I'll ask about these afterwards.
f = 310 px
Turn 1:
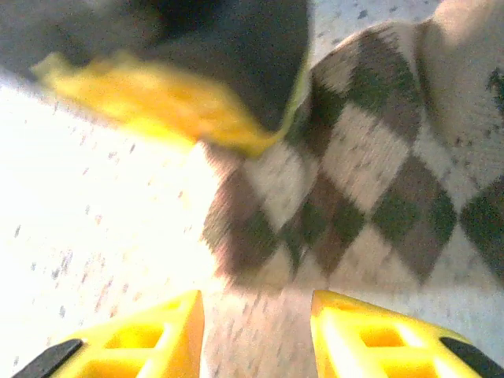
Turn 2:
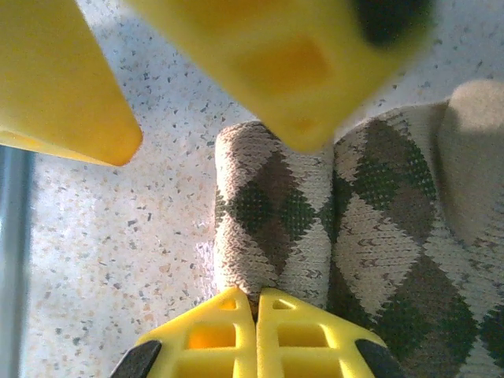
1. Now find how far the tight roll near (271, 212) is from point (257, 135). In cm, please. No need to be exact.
2 cm
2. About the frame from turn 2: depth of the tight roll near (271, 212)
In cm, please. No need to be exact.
9 cm
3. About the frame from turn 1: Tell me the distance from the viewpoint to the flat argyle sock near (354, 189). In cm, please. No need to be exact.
11 cm
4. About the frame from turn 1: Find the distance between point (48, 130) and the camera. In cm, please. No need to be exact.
15 cm
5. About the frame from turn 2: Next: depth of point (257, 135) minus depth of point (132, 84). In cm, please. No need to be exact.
-9 cm
